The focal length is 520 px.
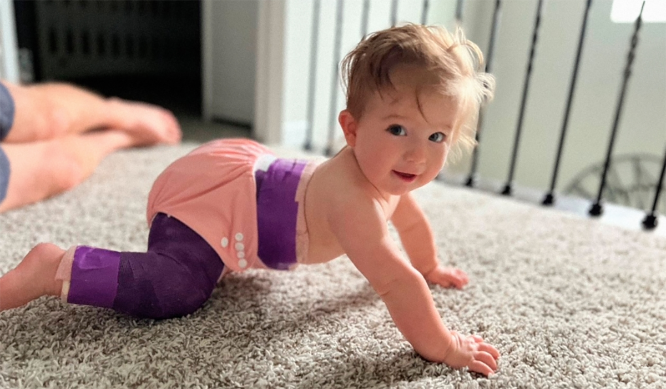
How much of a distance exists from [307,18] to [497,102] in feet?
3.76

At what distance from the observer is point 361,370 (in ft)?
1.92

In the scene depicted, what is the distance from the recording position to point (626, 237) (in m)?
1.11

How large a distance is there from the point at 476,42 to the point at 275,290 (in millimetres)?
2111

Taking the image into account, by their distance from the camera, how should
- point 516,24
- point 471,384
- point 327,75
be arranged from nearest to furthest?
point 471,384
point 327,75
point 516,24

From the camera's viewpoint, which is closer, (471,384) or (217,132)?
(471,384)

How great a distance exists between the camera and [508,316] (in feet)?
2.39

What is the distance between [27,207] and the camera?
1.03 metres

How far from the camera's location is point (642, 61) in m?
2.07

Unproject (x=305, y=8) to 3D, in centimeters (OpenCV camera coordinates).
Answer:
(-10, -65, 180)

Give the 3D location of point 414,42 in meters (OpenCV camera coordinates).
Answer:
(0.09, -0.16, 0.56)

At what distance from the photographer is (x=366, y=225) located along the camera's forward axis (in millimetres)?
608

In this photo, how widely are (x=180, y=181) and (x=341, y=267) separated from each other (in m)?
0.31

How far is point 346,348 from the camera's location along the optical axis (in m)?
0.62

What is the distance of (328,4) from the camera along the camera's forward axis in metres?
1.87

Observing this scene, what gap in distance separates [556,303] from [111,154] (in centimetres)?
125

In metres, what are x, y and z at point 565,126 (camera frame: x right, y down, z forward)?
(0.62, -0.18, 1.38)

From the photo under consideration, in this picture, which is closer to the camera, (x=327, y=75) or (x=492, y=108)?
(x=327, y=75)

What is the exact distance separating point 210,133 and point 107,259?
1407 millimetres

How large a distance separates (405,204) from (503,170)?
193 centimetres

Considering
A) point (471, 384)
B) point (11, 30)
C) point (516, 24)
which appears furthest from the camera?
point (516, 24)

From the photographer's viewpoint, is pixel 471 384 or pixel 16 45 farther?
pixel 16 45

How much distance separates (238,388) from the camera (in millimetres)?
542
